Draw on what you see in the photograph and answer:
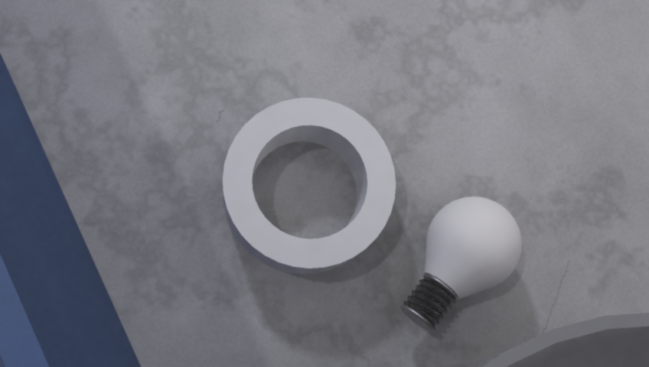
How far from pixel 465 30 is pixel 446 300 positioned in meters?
0.089

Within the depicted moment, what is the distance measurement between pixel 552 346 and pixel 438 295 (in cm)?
3.9

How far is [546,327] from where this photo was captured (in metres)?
0.249

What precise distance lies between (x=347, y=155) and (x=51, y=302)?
0.391ft

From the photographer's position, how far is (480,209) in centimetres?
22.8

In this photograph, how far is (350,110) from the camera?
0.769 feet

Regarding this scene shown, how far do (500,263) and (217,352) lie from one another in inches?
3.27

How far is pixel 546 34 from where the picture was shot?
0.877ft

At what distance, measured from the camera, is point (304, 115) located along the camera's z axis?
0.233m

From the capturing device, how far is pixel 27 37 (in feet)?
0.810

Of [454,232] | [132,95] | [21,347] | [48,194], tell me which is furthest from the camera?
[132,95]

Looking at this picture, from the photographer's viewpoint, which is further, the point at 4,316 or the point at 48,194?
the point at 48,194

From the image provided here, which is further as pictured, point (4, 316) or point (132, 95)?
point (132, 95)

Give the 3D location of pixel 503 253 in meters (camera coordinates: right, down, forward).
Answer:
(0.049, 0.019, 0.226)

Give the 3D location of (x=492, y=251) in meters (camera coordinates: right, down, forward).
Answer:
(0.045, 0.018, 0.224)

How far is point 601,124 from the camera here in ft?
0.865

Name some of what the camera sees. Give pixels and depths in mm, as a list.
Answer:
- bulb (463, 257): 225 mm

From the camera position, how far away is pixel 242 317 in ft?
0.783
